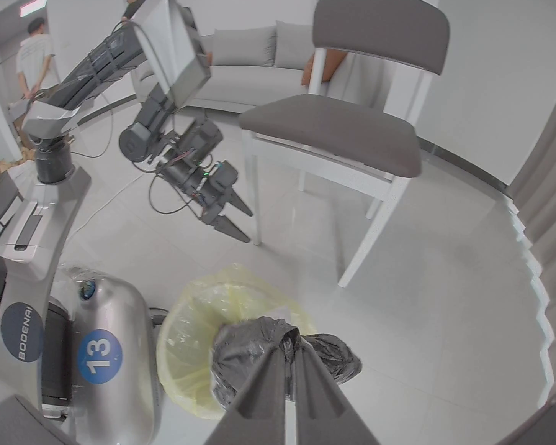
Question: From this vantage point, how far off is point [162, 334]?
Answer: 27.7 centimeters

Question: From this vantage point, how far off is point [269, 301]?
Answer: 33.0 centimeters

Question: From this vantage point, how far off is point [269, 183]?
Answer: 98.4 centimeters

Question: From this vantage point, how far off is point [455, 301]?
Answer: 54.0 centimeters

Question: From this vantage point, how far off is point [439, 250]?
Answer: 70.7 centimeters

